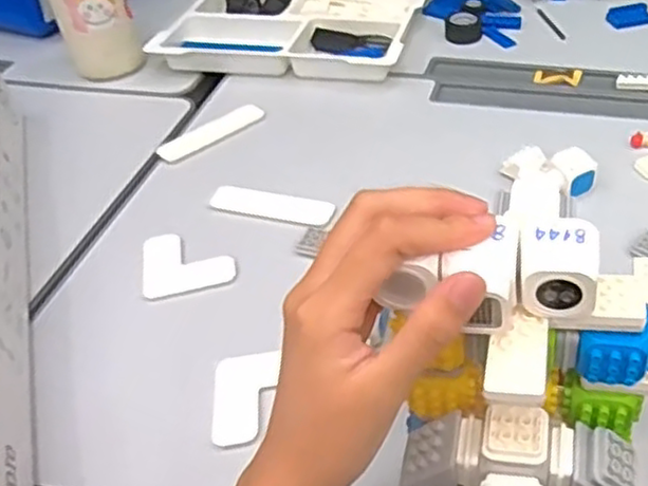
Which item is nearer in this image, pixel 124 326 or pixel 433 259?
pixel 433 259

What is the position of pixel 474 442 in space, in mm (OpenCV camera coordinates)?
(68, 89, 322)

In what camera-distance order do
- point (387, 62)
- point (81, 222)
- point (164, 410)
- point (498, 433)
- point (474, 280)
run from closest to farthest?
point (474, 280)
point (498, 433)
point (164, 410)
point (81, 222)
point (387, 62)

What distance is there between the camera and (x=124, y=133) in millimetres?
740

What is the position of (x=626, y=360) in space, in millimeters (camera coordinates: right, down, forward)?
(128, 50, 295)

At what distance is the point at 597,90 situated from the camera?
719 mm

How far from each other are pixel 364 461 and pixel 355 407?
0.096 feet

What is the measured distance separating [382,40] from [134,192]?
0.321m

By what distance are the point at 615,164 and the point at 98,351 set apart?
437mm

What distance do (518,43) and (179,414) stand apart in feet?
1.772

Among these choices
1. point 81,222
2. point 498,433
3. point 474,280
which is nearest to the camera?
point 474,280

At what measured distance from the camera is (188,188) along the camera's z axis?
0.676m

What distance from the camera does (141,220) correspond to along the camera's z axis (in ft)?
2.133

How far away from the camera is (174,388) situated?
0.539 m

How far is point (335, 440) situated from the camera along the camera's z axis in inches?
11.45

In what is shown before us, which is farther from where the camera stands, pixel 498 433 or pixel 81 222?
pixel 81 222

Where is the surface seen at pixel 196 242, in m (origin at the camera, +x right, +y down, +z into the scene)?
(-0.098, 0.000, 0.617)

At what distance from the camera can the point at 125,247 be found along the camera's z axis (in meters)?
0.625

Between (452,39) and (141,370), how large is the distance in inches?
19.89

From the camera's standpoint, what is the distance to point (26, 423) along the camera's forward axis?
490 mm

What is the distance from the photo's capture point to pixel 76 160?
725 mm

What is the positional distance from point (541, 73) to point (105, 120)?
0.445 metres

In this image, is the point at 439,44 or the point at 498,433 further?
the point at 439,44
